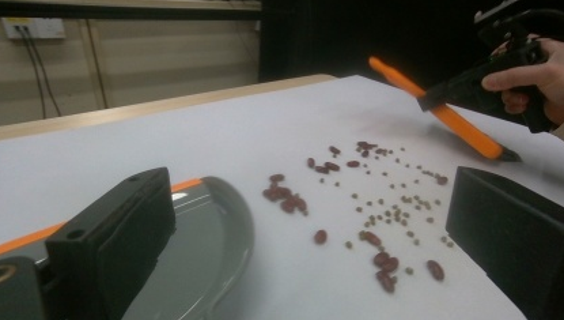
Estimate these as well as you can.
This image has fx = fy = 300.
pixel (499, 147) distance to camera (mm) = 381
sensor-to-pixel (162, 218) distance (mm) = 85
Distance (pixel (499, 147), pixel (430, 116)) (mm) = 155
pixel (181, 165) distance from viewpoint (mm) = 316
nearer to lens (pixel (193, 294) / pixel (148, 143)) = pixel (193, 294)
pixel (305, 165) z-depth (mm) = 339
